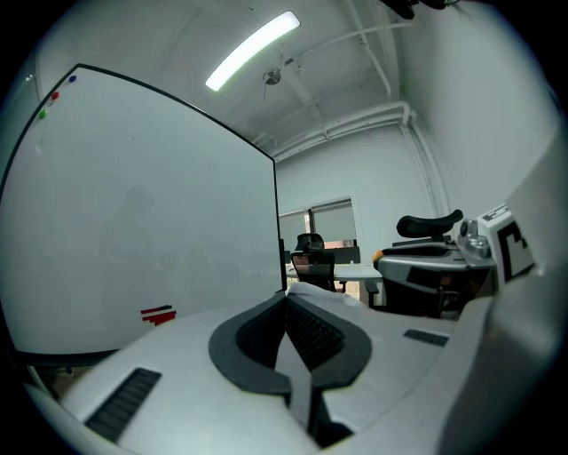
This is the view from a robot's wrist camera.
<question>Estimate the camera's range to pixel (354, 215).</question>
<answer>74.2 inches</answer>
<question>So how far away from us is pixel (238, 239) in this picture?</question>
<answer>22.4 inches</answer>
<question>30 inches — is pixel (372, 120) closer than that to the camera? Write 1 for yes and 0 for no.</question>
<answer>0</answer>
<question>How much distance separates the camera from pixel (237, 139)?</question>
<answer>24.7 inches</answer>
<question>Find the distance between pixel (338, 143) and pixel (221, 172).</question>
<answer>93.0 inches</answer>
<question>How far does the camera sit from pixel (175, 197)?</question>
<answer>14.3 inches</answer>
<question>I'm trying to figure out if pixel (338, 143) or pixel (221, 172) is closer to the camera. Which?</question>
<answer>Pixel (221, 172)</answer>
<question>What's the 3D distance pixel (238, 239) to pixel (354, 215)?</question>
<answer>72.7 inches</answer>
